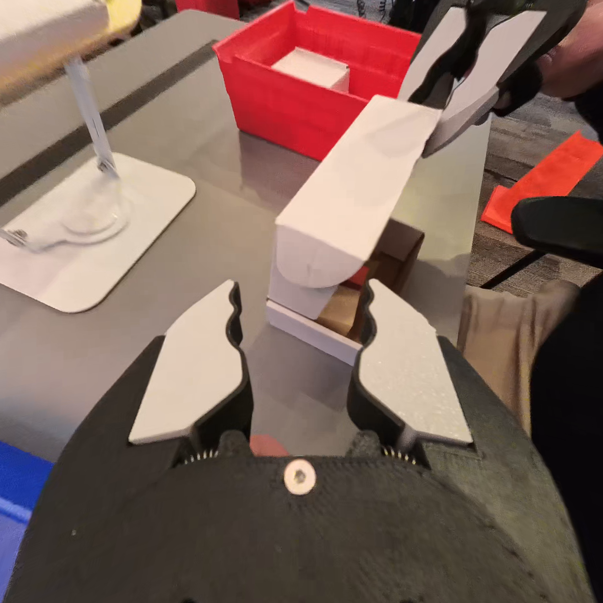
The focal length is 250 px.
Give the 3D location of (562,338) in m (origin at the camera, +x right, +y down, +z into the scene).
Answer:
(0.256, 0.036, 0.248)

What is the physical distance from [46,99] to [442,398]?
0.698 m

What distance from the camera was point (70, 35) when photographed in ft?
0.647

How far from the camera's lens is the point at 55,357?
0.802 feet

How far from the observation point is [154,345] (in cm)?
8.5

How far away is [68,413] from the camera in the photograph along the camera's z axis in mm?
224

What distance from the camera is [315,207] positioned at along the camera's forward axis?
0.137 meters

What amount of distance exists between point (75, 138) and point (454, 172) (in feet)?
1.941

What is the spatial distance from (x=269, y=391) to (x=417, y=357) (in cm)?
18.7

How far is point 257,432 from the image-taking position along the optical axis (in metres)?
0.225

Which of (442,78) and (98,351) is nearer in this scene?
(442,78)

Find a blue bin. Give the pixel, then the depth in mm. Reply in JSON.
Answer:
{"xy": [16, 473], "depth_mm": 158}

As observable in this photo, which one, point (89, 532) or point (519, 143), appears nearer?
point (89, 532)

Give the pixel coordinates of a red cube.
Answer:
(360, 275)

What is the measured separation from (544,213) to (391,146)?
23.4 centimetres

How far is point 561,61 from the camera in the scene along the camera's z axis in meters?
0.191

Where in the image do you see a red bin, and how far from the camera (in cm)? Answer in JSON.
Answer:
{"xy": [310, 107], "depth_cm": 32.8}

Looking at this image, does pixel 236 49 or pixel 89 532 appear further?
pixel 236 49

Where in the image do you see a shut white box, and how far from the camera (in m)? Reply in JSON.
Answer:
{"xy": [313, 68], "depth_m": 0.410}

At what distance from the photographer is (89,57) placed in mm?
1846

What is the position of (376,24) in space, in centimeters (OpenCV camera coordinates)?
(11.4, -42.1, 38.5)
